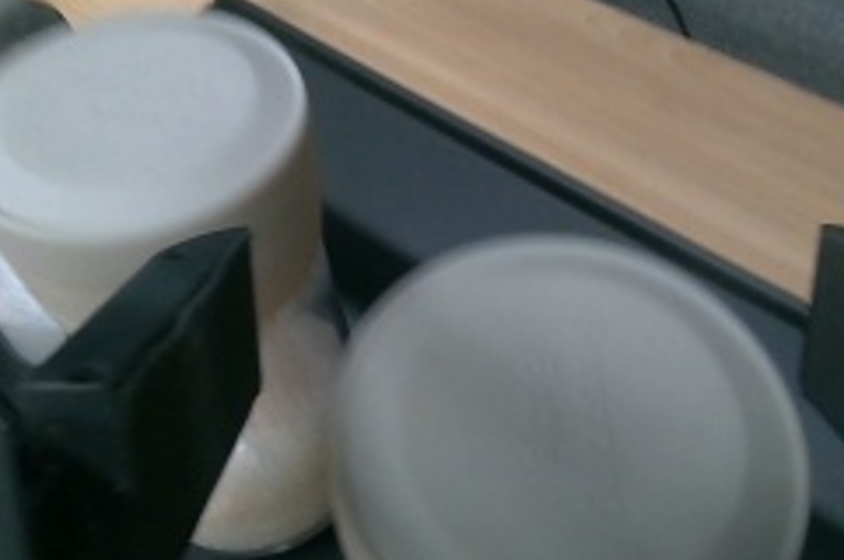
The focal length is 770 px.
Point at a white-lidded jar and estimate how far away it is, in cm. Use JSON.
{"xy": [576, 470], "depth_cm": 8.3}
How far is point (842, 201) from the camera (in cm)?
30.2
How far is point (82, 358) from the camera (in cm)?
6.5
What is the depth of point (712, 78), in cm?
35.3
